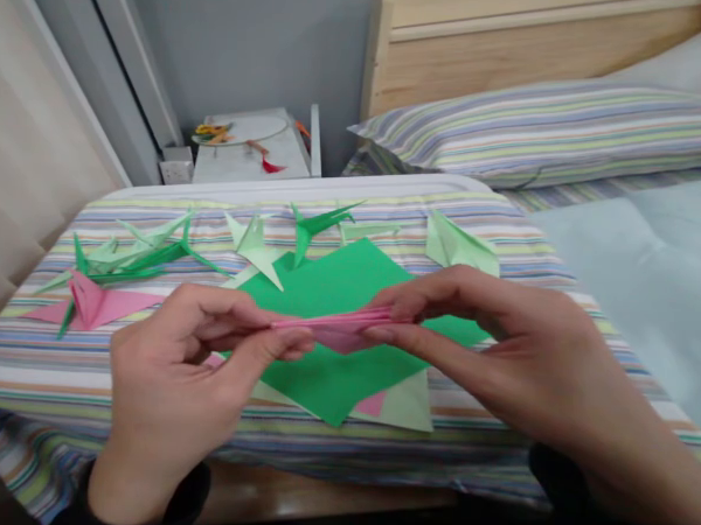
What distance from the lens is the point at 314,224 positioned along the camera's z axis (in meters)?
0.37

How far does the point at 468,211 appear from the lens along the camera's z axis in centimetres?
43.0

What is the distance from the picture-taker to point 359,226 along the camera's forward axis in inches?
14.91

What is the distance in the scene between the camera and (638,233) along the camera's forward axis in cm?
55.7

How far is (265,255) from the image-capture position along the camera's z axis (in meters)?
0.34

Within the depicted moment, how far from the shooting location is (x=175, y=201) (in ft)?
1.35

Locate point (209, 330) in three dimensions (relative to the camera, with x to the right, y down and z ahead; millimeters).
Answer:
(-72, 47, 183)

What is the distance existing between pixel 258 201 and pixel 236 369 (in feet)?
1.01

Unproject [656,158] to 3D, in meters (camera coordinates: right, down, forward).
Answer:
(0.524, -0.250, 0.827)

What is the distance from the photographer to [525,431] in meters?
0.19

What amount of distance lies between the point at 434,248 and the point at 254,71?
1019mm

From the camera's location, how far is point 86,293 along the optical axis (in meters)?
0.27

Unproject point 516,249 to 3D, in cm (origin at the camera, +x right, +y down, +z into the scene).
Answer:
(14.2, -1.6, 38.7)

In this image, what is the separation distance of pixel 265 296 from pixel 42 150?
1.216 feet

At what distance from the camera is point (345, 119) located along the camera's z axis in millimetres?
1236

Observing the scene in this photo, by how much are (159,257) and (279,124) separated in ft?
2.43

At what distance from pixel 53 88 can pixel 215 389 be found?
0.57m
